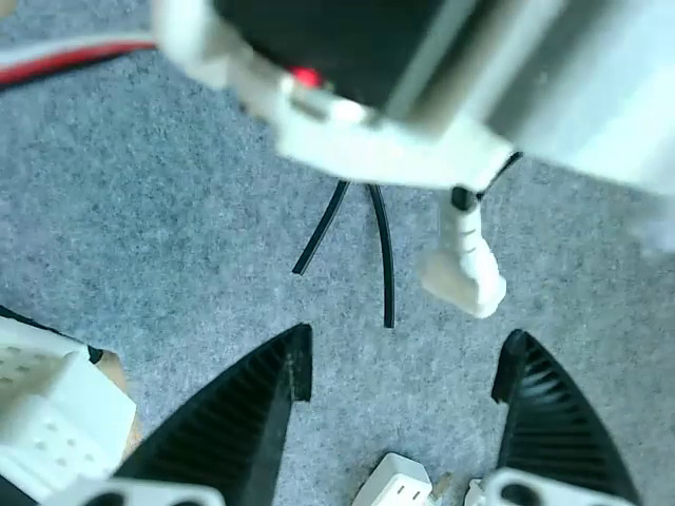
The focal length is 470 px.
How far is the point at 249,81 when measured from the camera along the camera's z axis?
0.068 meters

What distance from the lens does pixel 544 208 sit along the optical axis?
11.02 inches

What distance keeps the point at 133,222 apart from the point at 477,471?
10.50 inches

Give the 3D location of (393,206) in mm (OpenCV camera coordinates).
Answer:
(23, -25, 254)

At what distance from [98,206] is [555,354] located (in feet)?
0.922

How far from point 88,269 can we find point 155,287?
0.030 meters

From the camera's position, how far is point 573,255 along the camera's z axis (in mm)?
295

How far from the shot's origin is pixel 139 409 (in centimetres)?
24.5

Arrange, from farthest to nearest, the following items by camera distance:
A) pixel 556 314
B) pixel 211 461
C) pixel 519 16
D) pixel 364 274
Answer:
1. pixel 556 314
2. pixel 364 274
3. pixel 211 461
4. pixel 519 16

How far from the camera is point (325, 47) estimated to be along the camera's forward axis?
0.063 metres

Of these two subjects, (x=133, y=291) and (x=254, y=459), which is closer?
(x=254, y=459)

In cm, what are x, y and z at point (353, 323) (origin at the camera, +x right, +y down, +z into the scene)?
(0.1, 3.9, 26.6)

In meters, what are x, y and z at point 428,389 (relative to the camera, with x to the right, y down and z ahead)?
(0.048, 0.084, 0.293)

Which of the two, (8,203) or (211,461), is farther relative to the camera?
(8,203)

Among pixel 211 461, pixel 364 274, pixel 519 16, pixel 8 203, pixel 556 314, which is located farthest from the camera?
pixel 556 314

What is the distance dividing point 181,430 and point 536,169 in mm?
242

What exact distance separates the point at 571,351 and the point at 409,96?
0.980 feet

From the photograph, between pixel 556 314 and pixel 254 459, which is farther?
pixel 556 314

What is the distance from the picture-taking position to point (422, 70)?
6.3 cm

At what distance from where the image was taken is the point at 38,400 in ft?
0.665

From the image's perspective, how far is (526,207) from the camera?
0.276 m

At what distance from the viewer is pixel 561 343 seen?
0.312 metres

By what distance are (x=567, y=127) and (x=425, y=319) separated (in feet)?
0.741
